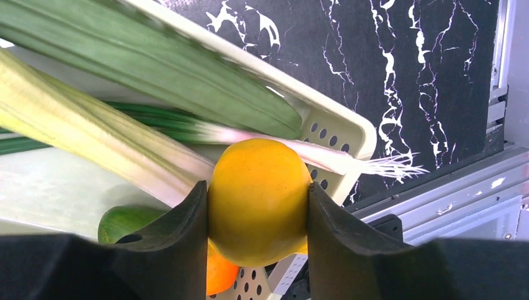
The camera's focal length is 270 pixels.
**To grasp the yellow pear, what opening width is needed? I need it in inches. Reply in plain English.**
It's about 1.6 inches across.

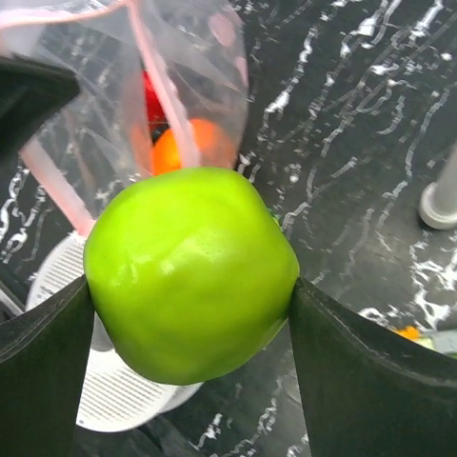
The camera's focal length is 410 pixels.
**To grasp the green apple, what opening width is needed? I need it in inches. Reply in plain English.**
It's about 2.6 inches across.

